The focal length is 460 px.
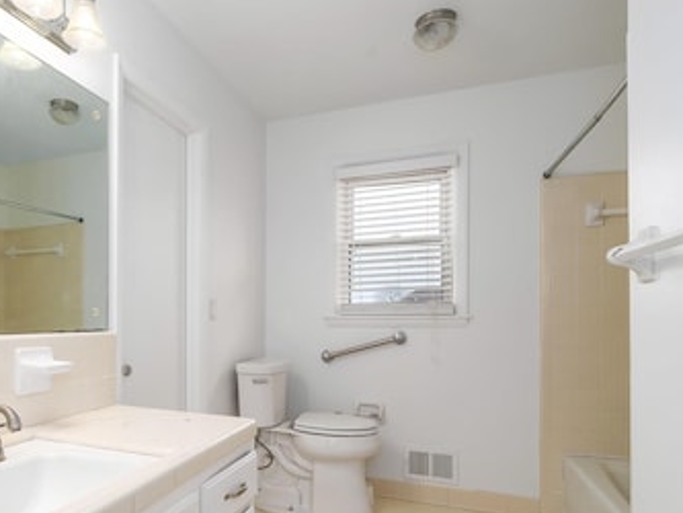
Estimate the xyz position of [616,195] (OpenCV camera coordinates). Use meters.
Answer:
(1.28, -0.25, 2.66)

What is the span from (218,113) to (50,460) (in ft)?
6.17

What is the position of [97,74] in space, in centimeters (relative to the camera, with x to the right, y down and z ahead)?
(-80, -57, 145)

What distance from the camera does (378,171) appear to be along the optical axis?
2.85 meters

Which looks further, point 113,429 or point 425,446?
point 425,446

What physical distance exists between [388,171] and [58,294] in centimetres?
201

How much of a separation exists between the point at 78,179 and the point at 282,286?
1.64 meters

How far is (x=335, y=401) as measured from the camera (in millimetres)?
2701

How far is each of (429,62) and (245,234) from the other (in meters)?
1.24

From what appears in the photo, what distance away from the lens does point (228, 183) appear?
2449 mm

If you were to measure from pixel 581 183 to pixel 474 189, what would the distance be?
18.8 inches

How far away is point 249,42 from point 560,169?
169cm

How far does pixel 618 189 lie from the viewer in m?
2.66

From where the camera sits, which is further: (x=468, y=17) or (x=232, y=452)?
(x=468, y=17)

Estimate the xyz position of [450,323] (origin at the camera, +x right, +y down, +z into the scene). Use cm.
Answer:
(55, 39, 268)

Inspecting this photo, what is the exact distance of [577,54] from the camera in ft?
8.48

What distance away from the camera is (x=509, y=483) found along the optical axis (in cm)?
251

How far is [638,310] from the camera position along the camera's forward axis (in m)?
1.23

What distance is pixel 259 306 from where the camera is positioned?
9.18 ft

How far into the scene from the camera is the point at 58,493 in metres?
0.87

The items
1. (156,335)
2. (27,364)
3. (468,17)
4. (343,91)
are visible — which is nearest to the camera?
(27,364)

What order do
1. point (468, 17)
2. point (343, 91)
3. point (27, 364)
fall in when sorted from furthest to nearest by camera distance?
point (343, 91) → point (468, 17) → point (27, 364)

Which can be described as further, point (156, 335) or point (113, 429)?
point (156, 335)
